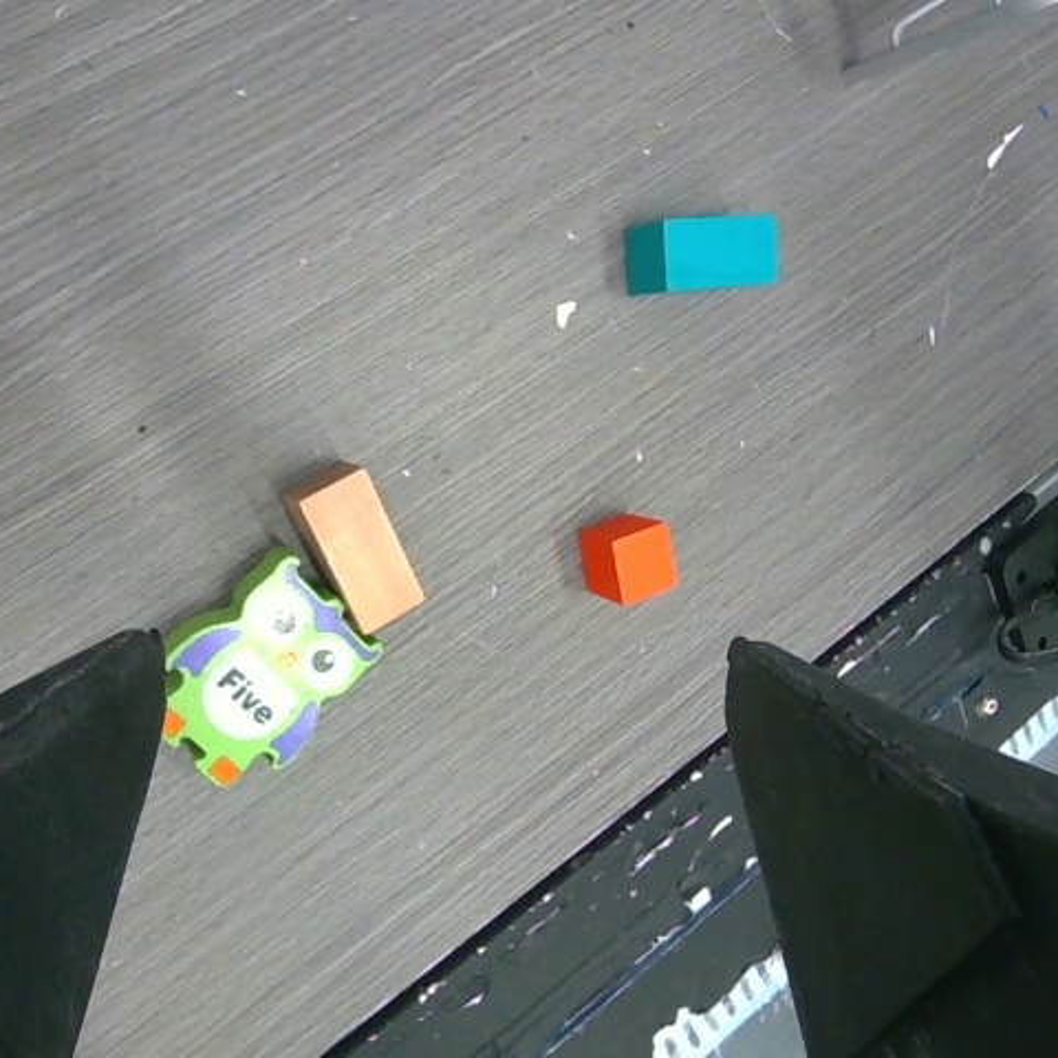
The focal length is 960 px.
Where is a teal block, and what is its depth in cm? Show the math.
Pixel: (688, 252)
Opposite edges: (628, 258), (777, 249)
Size in the image = √((777 - 628)² + (258 - 249)²) = 149 px
Real size ≈ 5.6 cm
Depth = focal length · real size / size in the image = 960 · 5.6 / 149 = 36.1 cm
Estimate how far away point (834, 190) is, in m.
0.386
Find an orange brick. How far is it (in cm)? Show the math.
Pixel: (631, 567)
Opposite edges: (586, 568), (672, 550)
Size in the image = √((672 - 586)² + (568 - 550)²) = 88 px
Real size ≈ 3.2 cm
Depth = focal length · real size / size in the image = 960 · 3.2 / 88 = 34.9 cm
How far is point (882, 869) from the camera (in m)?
0.094
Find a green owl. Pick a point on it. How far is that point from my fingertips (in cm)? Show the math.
Where the fingertips would meet: at (442, 649), depth ≈ 14.9 cm
Green owl: at (267, 655), depth ≈ 30.5 cm
Ahead = object depth - fingertip depth = 30.5 - 14.9 = 15.6 cm
Right of the fingertips ≈ -5.8 cm
Down from the fingertips ≈ 2.1 cm
Total distance = √(ahead² + right² + down²) = √(15.6² + (-5.8)² + 2.1²) = 16.8 cm
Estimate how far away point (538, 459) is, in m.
0.352
